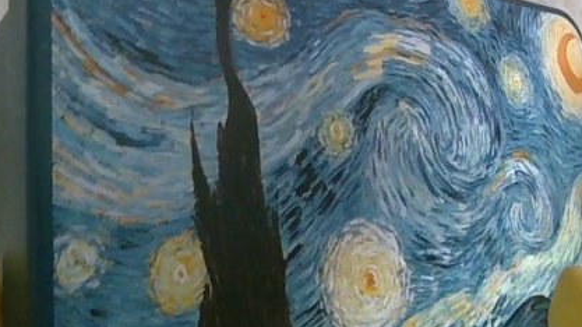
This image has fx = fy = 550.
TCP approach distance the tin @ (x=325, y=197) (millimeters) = 15
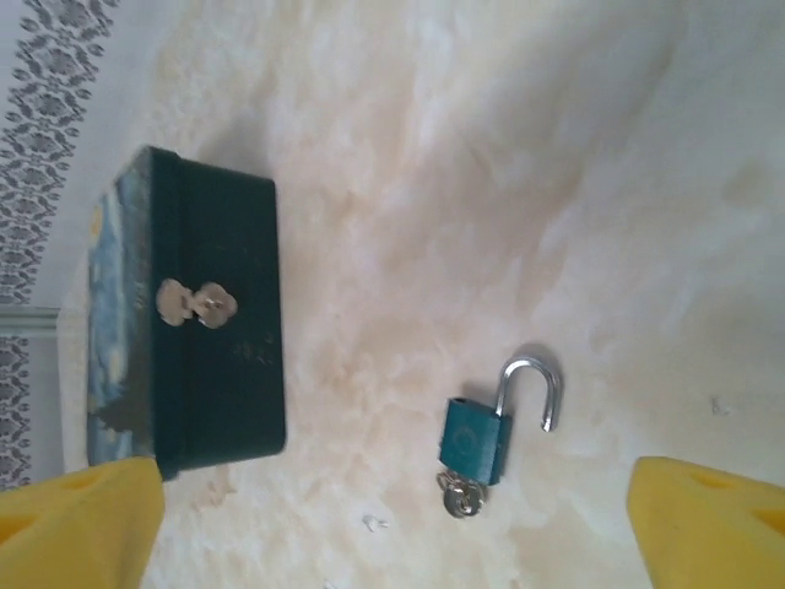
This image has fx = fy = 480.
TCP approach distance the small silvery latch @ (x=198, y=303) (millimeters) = 155
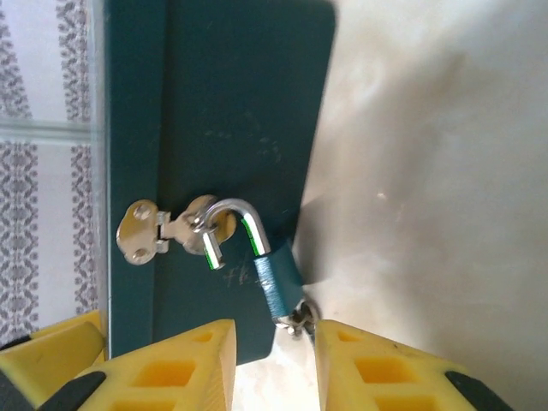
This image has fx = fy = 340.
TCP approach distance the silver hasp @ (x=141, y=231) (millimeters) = 28
